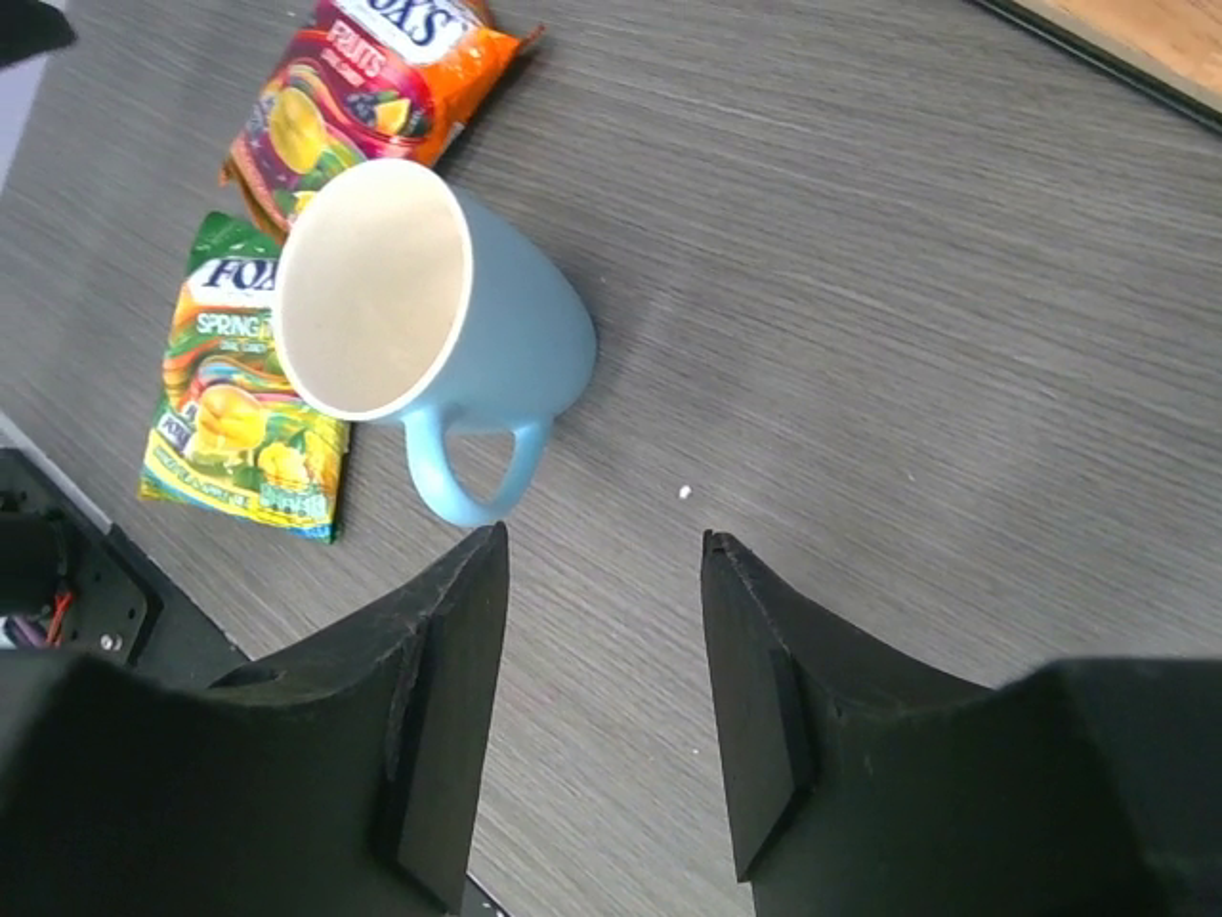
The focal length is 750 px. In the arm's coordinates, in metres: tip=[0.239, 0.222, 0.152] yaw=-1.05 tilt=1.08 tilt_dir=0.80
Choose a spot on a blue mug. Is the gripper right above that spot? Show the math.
Blue mug: pixel (422, 316)
Where the gripper would land: (776, 556)
Gap right in the image ≈ -0.120 m
Gap up in the image ≈ 0.090 m
Image right, in the arm's axes = (cos(yaw), sin(yaw)) = (cos(-1.05), sin(-1.05)) = (0.498, -0.867)
Image up, in the arm's axes = (-sin(yaw), cos(yaw)) = (0.867, 0.498)
Move = gap right × image right + gap up × image up = -0.120 × (0.498, -0.867) + 0.090 × (0.867, 0.498) = (0.018, 0.149) m
New position = tip + move = (0.239, 0.222) + (0.018, 0.149) = (0.257, 0.371) m
Length of the move = √(0.018² + 0.149²) = 0.150 m
Lined up (within 0.02 m)? 0.150 ≥ 0.02, so no
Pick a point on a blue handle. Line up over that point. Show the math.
Blue handle: pixel (447, 497)
Where the gripper would land: (776, 556)
Gap right in the image ≈ -0.075 m
Gap up in the image ≈ 0.016 m
Image right, in the arm's axes = (cos(yaw), sin(yaw)) = (cos(-1.05), sin(-1.05)) = (0.498, -0.867)
Image up, in the arm's axes = (-sin(yaw), cos(yaw)) = (0.867, 0.498)
Move = gap right × image right + gap up × image up = -0.075 × (0.498, -0.867) + 0.016 × (0.867, 0.498) = (-0.023, 0.073) m
New position = tip + move = (0.239, 0.222) + (-0.023, 0.073) = (0.216, 0.295) m
Length of the move = √((-0.023)² + 0.073²) = 0.077 m
Lined up to begin with (within 0.02 m)? 0.077 ≥ 0.02, so no
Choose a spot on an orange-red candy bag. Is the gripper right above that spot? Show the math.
Orange-red candy bag: pixel (384, 77)
Where the gripper would land: (776, 556)
Gap right in the image ≈ -0.155 m
Gap up in the image ≈ 0.206 m
Image right, in the arm's axes = (cos(yaw), sin(yaw)) = (cos(-1.05), sin(-1.05)) = (0.498, -0.867)
Image up, in the arm's axes = (-sin(yaw), cos(yaw)) = (0.867, 0.498)
Move = gap right × image right + gap up × image up = -0.155 × (0.498, -0.867) + 0.206 × (0.867, 0.498) = (0.101, 0.237) m
New position = tip + move = (0.239, 0.222) + (0.101, 0.237) = (0.340, 0.459) m
Length of the move = √(0.101² + 0.237²) = 0.258 m
Lined up (within 0.02 m)? 0.258 ≥ 0.02, so no
